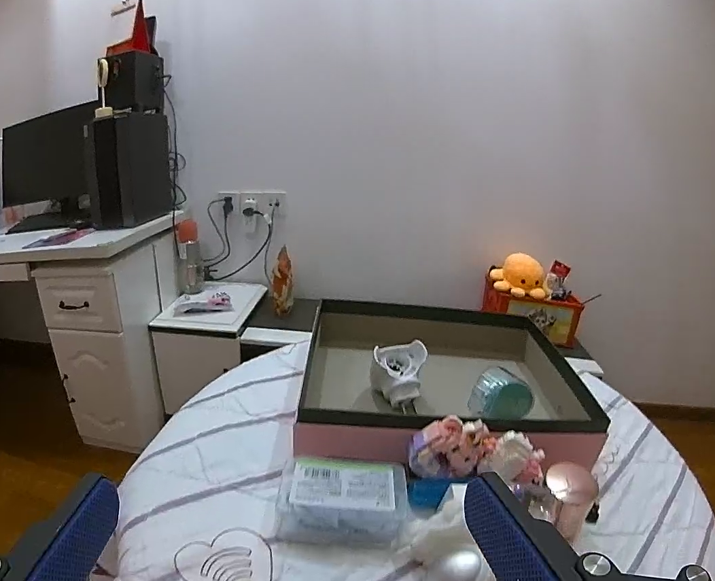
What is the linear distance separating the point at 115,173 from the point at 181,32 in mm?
637

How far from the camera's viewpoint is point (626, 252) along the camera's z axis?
1.457 meters

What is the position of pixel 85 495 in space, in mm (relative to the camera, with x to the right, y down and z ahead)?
(-64, 48, 76)

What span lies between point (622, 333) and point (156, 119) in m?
1.984

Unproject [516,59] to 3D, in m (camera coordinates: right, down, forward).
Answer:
(0.592, -0.837, 1.262)

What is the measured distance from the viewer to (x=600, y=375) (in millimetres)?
1189

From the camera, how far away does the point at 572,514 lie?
239mm

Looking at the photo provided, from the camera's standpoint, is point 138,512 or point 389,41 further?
point 389,41

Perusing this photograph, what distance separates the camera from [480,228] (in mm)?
1467

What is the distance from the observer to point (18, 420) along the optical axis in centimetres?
123.6

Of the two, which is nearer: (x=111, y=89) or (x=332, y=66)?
(x=111, y=89)

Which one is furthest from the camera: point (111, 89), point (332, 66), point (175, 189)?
point (175, 189)

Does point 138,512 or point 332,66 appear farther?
point 332,66

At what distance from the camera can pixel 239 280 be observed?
5.060 feet

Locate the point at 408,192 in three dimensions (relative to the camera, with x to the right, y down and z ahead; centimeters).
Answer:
(18.2, -34.4, 143.7)

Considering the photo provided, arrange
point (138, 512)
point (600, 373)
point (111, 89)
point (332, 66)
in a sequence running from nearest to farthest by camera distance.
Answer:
point (138, 512), point (111, 89), point (600, 373), point (332, 66)

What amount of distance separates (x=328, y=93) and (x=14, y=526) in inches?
68.59

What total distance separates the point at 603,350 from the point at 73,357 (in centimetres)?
201.8

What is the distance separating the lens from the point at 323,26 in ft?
4.104

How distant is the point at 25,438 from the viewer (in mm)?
1144

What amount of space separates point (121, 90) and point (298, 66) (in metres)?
0.590

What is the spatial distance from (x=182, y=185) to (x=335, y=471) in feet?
4.676

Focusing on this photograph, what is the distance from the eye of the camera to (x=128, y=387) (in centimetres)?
110.2
